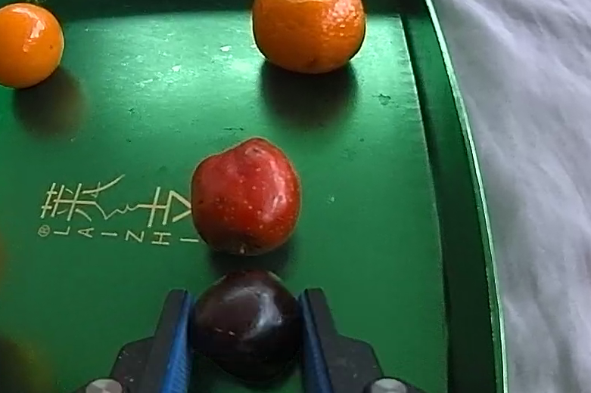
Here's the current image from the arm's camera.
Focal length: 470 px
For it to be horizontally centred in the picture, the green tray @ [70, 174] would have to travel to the right.
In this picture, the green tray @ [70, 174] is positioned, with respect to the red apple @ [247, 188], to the left.
